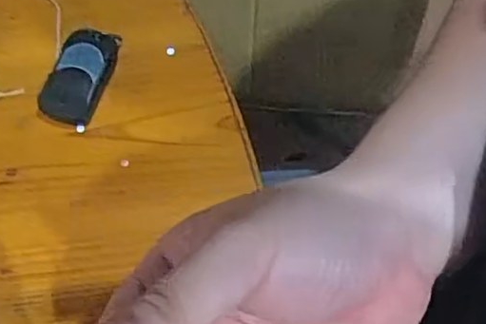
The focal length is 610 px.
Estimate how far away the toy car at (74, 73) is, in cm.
38.0
